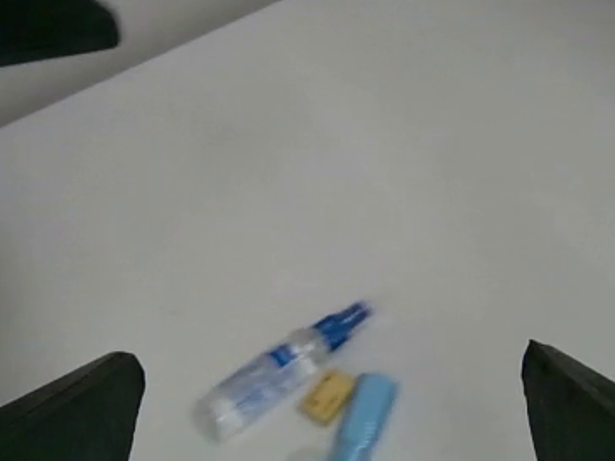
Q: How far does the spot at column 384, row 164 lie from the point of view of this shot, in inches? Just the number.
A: 21.8
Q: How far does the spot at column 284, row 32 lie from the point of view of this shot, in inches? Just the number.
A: 26.4
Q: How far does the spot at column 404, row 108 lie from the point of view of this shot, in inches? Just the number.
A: 23.1
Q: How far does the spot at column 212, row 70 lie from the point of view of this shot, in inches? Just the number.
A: 25.6
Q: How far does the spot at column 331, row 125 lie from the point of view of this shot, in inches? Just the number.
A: 23.1
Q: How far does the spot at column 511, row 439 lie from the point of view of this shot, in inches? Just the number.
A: 15.9
